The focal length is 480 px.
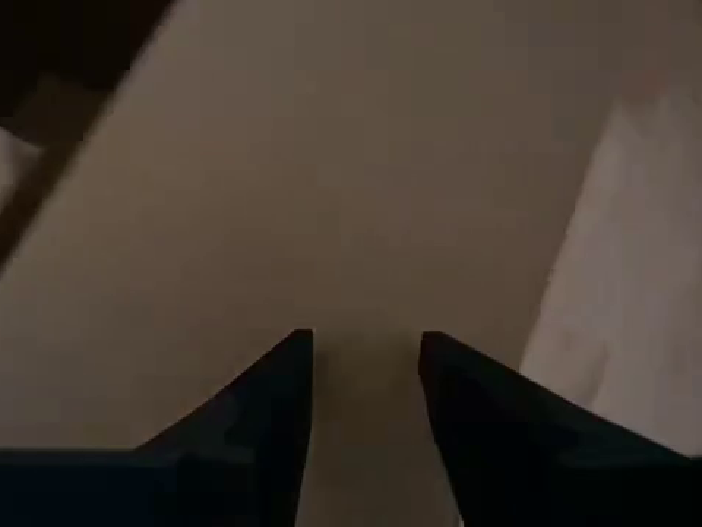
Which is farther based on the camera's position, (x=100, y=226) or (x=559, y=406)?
(x=100, y=226)

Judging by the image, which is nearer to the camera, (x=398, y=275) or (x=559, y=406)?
(x=559, y=406)

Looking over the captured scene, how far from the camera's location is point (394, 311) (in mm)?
121

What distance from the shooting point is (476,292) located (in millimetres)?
123

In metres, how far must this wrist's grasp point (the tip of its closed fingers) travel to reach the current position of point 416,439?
0.025

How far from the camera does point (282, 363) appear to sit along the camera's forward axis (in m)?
0.084

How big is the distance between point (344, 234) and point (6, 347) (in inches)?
3.46

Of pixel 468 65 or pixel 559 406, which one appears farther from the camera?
pixel 468 65

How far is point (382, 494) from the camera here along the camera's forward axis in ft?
0.361

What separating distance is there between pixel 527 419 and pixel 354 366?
0.184ft

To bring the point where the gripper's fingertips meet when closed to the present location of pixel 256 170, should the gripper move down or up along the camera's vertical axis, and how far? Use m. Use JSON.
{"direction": "up", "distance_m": 0.045}

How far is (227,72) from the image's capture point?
12.8 centimetres

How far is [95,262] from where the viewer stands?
114 mm

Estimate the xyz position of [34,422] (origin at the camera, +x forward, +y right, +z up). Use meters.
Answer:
(0.108, -0.076, -0.038)

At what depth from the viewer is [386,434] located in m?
0.113

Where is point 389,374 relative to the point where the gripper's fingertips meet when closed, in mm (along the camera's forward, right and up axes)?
(7, 6, -7)

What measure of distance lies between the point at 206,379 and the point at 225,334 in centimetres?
1.2

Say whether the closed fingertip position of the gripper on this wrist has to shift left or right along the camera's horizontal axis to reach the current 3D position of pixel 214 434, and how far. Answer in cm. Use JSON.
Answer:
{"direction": "left", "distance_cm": 2.1}

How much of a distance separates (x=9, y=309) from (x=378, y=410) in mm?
94

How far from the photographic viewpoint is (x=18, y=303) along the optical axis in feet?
0.364

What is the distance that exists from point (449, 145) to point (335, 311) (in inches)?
2.13

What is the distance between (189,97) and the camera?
125 mm

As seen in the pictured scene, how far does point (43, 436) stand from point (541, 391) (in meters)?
0.110

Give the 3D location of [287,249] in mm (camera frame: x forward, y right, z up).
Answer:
(122, -17, 4)

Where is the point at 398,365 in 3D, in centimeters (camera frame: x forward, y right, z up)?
(11.8, 1.2, -2.5)
